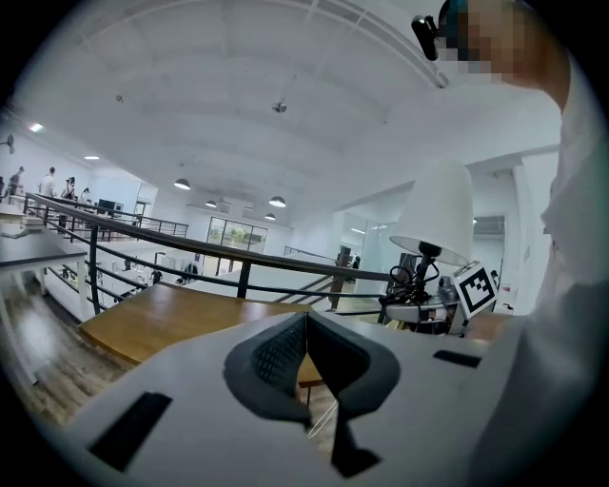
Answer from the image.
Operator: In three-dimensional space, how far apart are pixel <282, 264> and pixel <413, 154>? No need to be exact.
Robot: Approx. 2.1 m
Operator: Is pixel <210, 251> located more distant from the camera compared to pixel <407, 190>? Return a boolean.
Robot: False
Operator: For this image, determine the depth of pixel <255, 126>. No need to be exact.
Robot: Approx. 2.8 m
